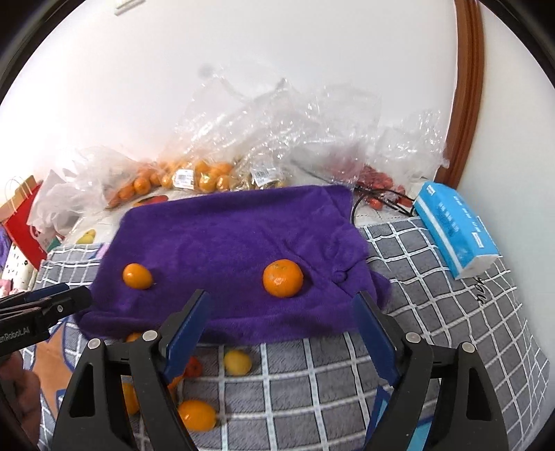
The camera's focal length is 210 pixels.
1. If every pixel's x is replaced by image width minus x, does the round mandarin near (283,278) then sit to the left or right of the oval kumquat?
Left.
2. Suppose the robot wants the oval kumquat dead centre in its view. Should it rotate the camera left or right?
Left.
